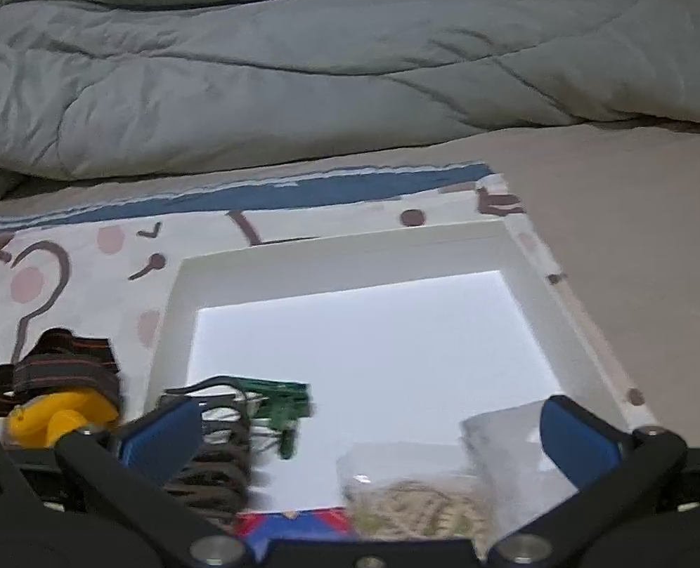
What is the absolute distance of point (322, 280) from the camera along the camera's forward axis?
437 mm

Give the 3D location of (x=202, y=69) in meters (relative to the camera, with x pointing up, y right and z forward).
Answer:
(0.292, -0.205, 0.661)

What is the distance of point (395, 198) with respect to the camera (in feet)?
1.75

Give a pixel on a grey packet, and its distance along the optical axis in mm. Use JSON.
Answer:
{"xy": [493, 439], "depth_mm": 290}

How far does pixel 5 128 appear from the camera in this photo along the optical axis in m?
0.59

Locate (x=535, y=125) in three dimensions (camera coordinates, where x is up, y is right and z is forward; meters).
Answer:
(0.233, 0.269, 0.714)

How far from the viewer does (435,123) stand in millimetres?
677

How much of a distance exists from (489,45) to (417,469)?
1.963ft

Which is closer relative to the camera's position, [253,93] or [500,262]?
[500,262]

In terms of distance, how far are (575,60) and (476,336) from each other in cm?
50.5

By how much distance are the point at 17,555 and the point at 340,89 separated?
2.204 ft

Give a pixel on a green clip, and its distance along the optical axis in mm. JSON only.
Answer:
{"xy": [279, 400], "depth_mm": 327}

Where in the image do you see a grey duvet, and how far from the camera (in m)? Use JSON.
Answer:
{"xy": [349, 49], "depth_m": 0.658}

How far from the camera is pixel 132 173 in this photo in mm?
658

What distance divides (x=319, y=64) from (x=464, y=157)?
0.23 meters

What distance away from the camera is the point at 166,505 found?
0.217 feet

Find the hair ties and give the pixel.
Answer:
(216, 446)

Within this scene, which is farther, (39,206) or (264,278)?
(39,206)

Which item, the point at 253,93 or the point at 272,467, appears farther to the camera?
the point at 253,93

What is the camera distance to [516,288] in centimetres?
41.0

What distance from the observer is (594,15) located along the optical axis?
69.9 cm
